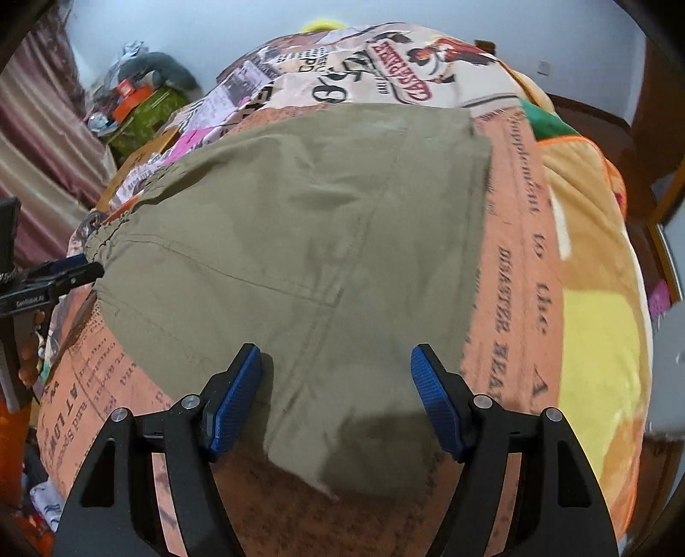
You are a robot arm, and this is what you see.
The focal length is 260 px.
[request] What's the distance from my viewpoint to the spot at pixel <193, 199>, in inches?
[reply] 7.8
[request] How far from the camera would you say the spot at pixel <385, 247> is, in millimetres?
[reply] 145
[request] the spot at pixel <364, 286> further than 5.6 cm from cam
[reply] yes
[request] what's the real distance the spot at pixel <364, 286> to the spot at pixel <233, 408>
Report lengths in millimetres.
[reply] 85
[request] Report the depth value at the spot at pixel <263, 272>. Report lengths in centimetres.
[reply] 14.7
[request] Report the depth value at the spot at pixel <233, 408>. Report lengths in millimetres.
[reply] 78
